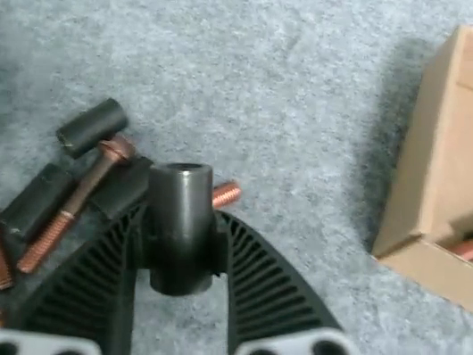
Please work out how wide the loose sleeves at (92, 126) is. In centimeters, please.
1.7 cm
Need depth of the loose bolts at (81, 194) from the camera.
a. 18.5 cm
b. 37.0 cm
a. 18.5 cm
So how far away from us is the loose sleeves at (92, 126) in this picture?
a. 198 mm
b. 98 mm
a. 198 mm
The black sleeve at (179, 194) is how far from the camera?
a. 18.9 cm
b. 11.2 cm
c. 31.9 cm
b. 11.2 cm
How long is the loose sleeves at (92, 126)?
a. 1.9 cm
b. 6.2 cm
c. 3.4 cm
c. 3.4 cm
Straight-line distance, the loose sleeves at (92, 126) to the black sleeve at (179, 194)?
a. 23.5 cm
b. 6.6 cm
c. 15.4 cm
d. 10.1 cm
d. 10.1 cm
